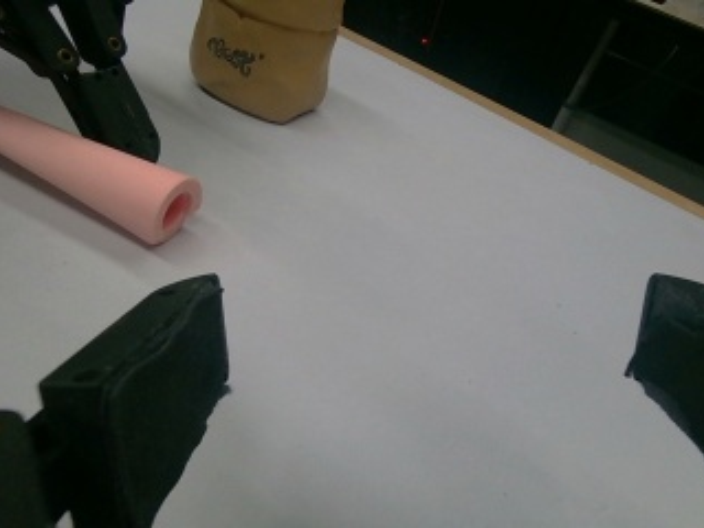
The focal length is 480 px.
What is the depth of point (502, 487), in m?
0.151
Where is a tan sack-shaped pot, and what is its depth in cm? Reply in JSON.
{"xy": [262, 40], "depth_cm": 26.4}
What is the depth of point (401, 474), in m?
0.145
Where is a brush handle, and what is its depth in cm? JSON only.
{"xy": [144, 194], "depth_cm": 17.4}
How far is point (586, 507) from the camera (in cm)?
15.4
